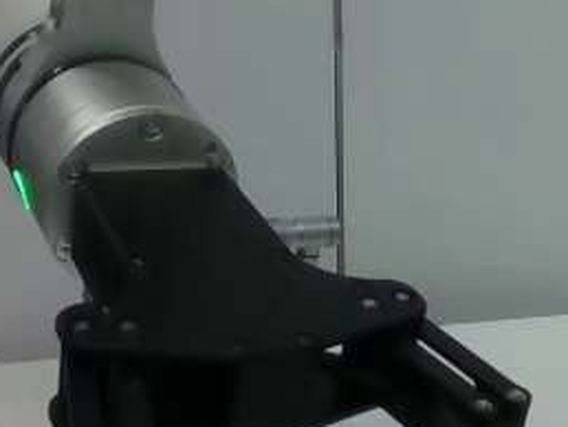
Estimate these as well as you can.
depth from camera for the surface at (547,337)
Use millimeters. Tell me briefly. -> Close to 768 millimetres.
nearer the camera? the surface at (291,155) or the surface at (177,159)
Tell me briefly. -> The surface at (177,159), by the look of it.
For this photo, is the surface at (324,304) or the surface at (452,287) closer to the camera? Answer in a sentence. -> The surface at (324,304) sits closer.
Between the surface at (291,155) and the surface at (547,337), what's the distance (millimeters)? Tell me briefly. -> 193 millimetres
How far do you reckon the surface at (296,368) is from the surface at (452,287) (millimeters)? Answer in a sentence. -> My estimate is 542 millimetres.
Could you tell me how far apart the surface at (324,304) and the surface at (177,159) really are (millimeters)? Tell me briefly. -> About 89 millimetres.
